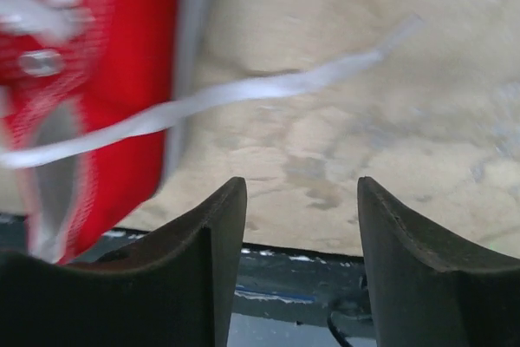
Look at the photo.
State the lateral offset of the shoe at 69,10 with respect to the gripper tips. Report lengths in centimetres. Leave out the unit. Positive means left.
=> 7.2
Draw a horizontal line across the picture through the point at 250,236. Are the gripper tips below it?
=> no
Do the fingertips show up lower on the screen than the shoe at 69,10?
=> yes
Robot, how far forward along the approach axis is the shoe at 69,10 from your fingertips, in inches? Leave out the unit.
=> 1.0
